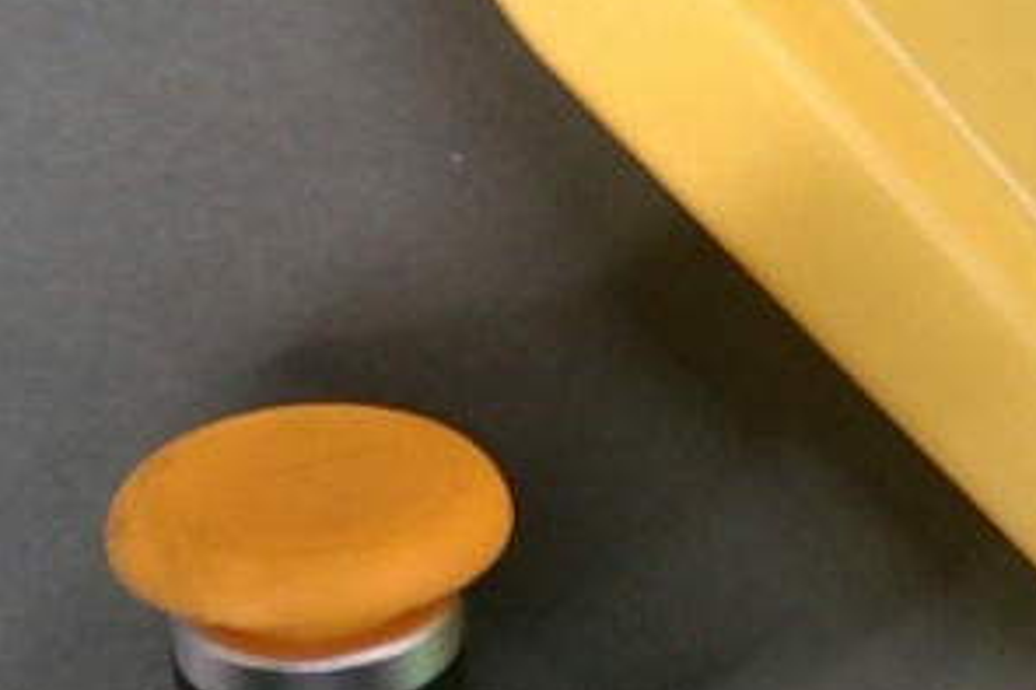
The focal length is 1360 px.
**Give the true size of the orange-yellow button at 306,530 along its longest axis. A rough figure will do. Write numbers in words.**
four centimetres

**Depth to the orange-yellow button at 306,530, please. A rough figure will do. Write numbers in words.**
thirteen centimetres

